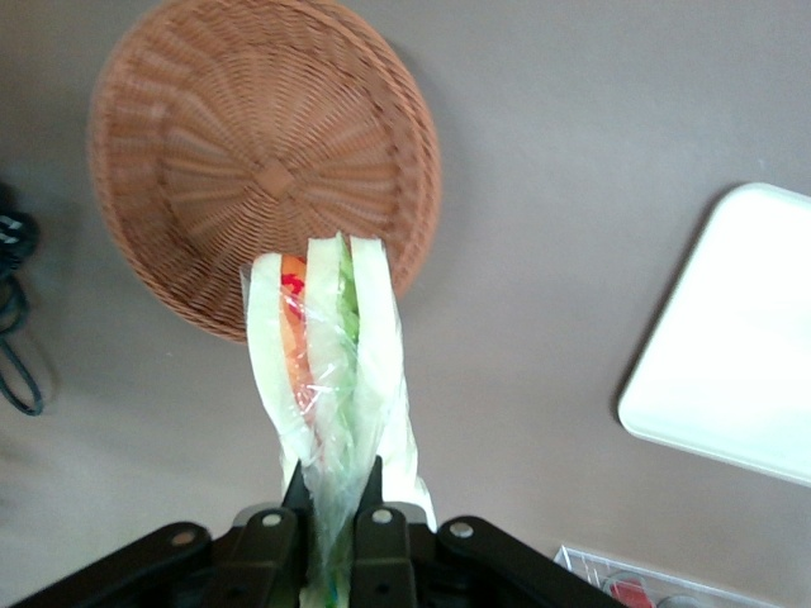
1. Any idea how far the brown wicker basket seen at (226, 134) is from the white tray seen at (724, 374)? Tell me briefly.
Just about 53.1 centimeters.
